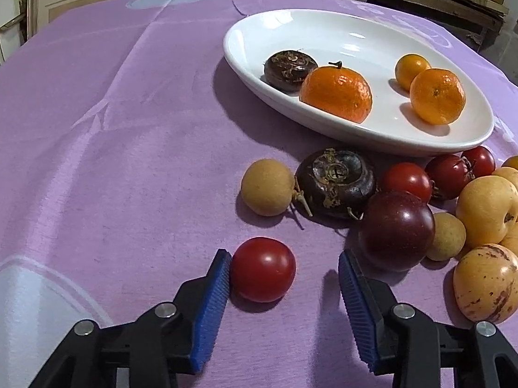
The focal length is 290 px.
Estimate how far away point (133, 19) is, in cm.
34.1
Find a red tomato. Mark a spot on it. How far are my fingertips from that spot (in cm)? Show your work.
Where the fingertips would meet: pixel (286, 258), depth ≈ 13.1 cm
Red tomato: pixel (264, 269), depth ≈ 10.7 cm
Forward = object depth - fingertip depth = 10.7 - 13.1 = -2.4 cm
Right of the fingertips ≈ -0.8 cm
Down from the fingertips ≈ -0.1 cm
Distance = sqrt(forward^2 + right^2 + down^2) = sqrt((-2.4)^2 + (-0.8)^2 + (-0.1)^2) = 2.5 cm
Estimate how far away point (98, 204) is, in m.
0.14
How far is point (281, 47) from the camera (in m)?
0.27
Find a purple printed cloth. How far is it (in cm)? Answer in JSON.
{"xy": [76, 146], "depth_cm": 16.3}
